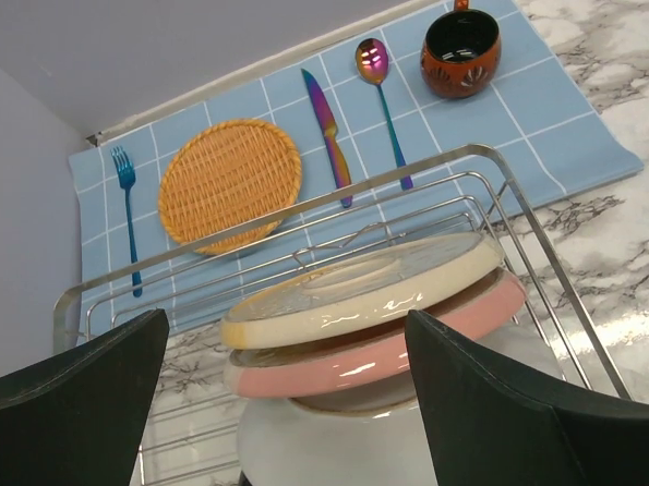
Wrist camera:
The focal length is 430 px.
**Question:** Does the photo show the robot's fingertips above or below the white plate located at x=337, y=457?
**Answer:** Above.

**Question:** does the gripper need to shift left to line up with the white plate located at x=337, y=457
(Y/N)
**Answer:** N.

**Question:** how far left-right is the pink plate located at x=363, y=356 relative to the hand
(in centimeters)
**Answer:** 3.5 right

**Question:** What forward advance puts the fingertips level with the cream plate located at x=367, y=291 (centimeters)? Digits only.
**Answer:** 5.4

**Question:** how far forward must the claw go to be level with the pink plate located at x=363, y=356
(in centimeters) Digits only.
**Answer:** 1.4

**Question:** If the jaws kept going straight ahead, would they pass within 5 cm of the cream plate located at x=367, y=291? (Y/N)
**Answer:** N.

